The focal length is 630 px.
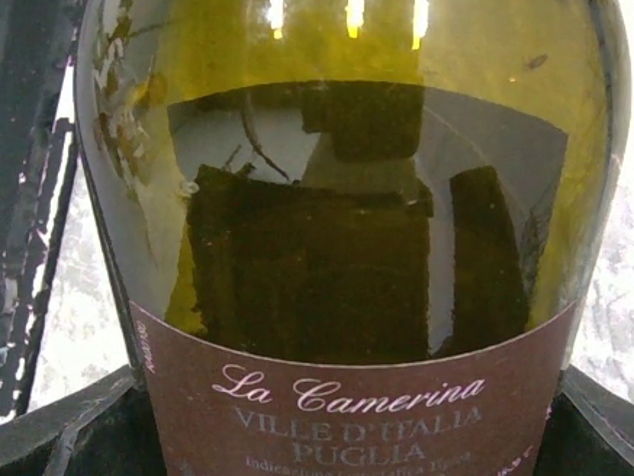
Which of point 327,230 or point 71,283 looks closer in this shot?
point 327,230

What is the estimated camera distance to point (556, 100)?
0.223 feet

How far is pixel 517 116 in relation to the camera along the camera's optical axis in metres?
0.066

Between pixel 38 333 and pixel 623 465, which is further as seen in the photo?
pixel 38 333

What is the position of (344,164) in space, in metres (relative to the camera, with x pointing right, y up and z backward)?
(0.003, 0.007, -0.063)

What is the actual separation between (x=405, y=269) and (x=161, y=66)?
0.033 m

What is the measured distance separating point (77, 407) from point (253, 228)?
0.183 feet

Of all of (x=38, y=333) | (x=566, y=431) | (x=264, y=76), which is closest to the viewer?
(x=264, y=76)

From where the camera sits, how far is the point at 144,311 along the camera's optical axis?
0.260 ft

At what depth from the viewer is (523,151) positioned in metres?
0.067

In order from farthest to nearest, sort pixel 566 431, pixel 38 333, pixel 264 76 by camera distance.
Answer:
pixel 38 333
pixel 566 431
pixel 264 76

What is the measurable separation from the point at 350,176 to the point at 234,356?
0.024 metres

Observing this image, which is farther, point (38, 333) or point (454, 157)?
point (38, 333)

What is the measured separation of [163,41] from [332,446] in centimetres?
4.9

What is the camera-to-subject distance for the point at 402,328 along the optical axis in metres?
0.068

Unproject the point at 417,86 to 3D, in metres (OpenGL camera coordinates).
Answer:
(0.010, 0.015, -0.063)

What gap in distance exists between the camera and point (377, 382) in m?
0.069

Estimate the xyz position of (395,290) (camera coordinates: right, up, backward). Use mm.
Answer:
(8, -6, -66)

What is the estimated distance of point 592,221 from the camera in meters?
0.079

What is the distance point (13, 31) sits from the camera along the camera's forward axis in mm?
330

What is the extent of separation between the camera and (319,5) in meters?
0.063

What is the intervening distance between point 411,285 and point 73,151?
0.910ft
